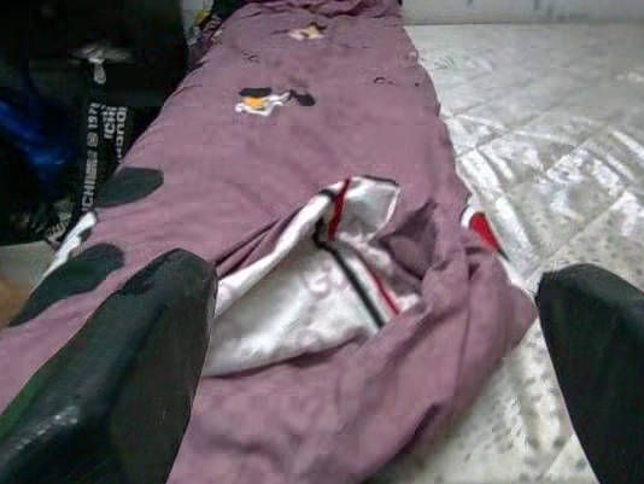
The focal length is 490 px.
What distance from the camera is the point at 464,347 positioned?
28.5 centimetres

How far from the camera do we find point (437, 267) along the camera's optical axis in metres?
0.32

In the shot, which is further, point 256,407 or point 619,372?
point 256,407

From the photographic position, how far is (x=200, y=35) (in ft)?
4.41

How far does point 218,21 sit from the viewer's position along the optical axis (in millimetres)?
1316

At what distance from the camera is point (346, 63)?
3.066ft

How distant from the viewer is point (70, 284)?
41.4 centimetres

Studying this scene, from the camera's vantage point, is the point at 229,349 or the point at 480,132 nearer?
the point at 229,349

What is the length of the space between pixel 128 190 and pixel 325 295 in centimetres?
31.8

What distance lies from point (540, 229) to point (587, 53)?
809 millimetres

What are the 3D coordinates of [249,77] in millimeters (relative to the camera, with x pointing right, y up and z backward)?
(-128, 291, -888)

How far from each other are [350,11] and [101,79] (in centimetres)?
62.6

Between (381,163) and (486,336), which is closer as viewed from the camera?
(486,336)

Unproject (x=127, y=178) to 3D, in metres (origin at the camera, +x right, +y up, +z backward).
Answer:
(-0.226, 0.074, -0.583)

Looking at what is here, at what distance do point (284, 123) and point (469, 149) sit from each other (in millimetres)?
257

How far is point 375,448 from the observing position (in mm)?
251

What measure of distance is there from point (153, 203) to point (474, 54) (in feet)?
2.79

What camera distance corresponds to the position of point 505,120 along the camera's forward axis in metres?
0.75

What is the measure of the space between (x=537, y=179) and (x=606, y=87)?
43.2 cm

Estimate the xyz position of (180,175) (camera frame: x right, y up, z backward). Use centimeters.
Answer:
(-16.0, 7.5, -56.7)

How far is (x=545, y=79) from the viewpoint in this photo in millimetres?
927

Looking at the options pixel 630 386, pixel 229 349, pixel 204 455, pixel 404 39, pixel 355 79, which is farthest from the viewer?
pixel 404 39

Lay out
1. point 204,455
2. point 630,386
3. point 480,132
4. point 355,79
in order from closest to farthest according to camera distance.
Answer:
point 630,386 → point 204,455 → point 480,132 → point 355,79
